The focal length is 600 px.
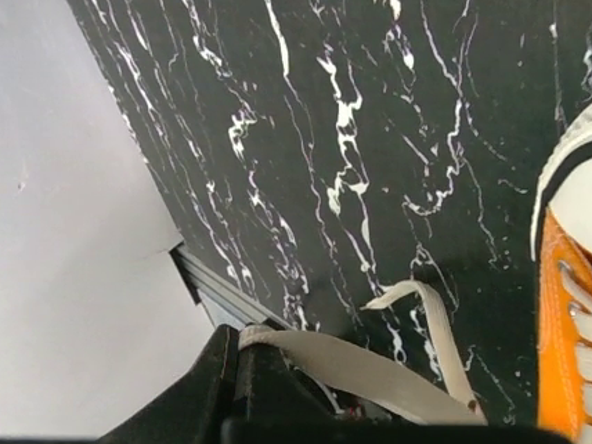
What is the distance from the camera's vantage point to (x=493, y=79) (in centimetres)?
22.8

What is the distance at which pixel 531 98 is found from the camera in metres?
0.219

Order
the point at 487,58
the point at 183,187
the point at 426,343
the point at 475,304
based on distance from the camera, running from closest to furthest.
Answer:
the point at 487,58 → the point at 475,304 → the point at 426,343 → the point at 183,187

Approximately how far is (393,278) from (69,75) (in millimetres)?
454

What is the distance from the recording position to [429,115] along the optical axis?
266 millimetres

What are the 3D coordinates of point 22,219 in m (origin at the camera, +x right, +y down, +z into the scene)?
(-0.305, -0.003, 0.657)

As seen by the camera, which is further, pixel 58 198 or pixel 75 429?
pixel 75 429

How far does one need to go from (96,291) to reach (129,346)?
0.097 meters

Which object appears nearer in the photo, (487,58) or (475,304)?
(487,58)

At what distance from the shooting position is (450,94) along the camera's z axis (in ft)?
0.818

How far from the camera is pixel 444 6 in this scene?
22.8cm

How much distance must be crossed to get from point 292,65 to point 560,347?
199 mm

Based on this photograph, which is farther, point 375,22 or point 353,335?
point 353,335

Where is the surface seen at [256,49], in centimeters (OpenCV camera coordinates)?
(-2.3, -9.9, 35.2)

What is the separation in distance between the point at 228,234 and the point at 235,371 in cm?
47.6

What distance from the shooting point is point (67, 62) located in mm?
640

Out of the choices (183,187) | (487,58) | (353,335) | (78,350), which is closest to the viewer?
(487,58)

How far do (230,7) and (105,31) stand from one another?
9.27 inches

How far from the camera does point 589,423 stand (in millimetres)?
207

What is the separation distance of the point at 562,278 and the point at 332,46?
158mm

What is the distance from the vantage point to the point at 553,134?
0.219m

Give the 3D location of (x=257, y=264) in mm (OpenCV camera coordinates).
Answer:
(-36, 40, 556)

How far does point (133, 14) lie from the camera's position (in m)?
0.467
